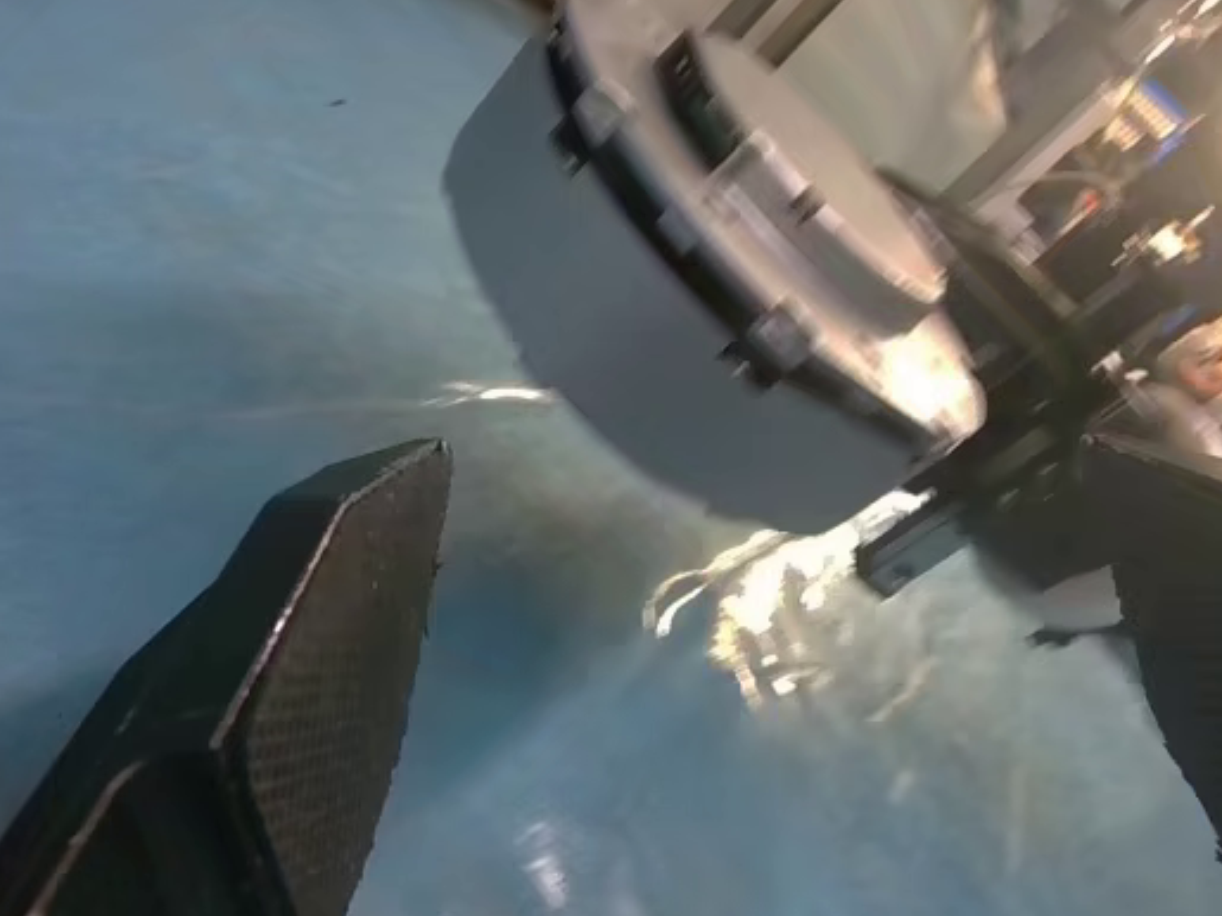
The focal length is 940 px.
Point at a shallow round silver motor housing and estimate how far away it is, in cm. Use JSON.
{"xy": [694, 259], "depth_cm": 11.0}
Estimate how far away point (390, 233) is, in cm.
25.4
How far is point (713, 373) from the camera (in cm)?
11.4
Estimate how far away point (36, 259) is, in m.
0.15
